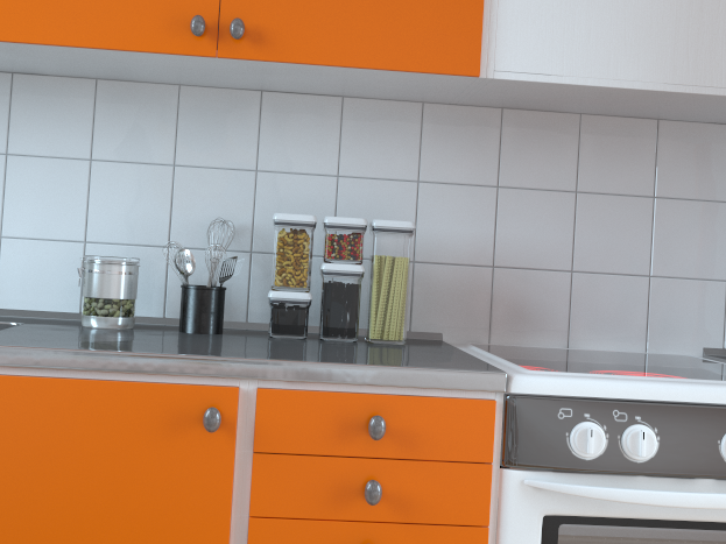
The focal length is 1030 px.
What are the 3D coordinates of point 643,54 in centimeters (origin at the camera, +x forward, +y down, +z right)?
(207, -44, 57)

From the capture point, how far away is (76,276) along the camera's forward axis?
7.62 feet

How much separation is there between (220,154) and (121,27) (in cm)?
45

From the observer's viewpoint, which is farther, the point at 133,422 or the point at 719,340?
the point at 719,340

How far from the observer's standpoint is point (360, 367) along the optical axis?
1.71 metres

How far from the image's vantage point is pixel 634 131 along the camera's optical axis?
2428 mm

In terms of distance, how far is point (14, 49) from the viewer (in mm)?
2031

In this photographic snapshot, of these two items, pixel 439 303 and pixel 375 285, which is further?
pixel 439 303

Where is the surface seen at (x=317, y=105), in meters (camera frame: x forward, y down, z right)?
(2.36, -0.38, -0.10)

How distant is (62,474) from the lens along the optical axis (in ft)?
5.47

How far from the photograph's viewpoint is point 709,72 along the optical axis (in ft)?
6.83

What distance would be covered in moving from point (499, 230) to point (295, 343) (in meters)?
0.62

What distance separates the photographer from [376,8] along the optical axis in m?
2.01

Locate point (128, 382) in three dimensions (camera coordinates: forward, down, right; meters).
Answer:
(1.68, 0.18, -0.38)

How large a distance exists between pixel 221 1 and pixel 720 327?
54.2 inches

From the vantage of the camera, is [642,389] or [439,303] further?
[439,303]

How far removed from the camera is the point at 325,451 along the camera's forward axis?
67.0 inches

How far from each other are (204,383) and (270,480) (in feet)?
0.63

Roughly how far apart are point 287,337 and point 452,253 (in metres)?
0.47

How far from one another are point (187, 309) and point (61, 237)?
0.39 m

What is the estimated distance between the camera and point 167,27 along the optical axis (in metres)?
1.98

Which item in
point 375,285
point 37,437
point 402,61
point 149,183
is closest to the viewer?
point 37,437

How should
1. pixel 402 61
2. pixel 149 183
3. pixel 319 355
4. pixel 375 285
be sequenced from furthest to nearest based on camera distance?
pixel 149 183 > pixel 375 285 > pixel 402 61 > pixel 319 355
